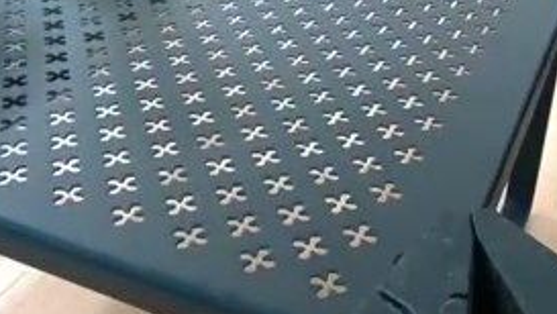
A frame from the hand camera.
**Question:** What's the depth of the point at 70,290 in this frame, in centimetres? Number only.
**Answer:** 32.1

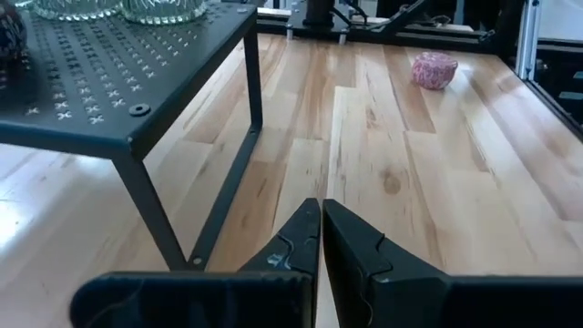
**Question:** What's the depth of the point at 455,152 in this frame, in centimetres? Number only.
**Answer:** 34.8

